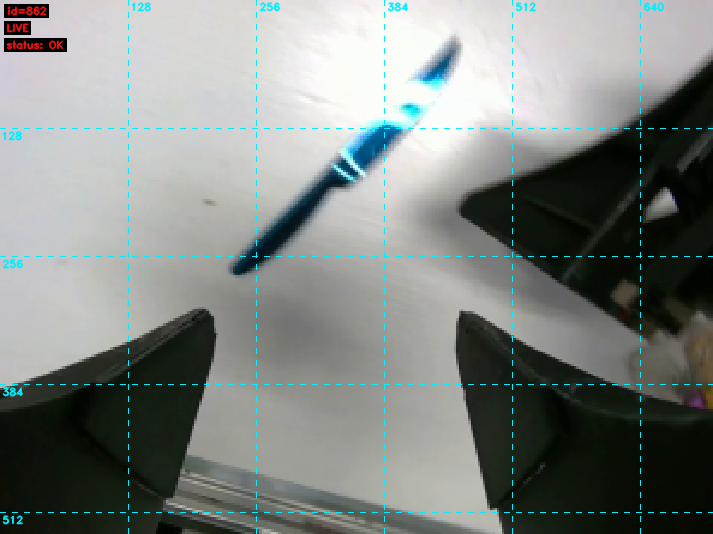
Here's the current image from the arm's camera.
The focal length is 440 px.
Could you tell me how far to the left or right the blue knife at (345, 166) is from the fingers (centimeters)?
right 0.3

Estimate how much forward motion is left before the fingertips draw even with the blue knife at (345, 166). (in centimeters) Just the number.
16.4

